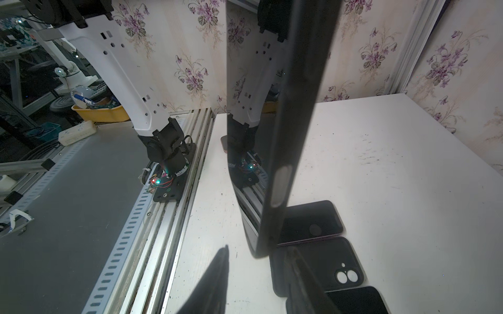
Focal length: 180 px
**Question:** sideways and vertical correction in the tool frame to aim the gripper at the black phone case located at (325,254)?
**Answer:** 13.1 cm to the right; 20.7 cm down

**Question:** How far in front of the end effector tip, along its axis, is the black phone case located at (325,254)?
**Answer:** 14.7 cm

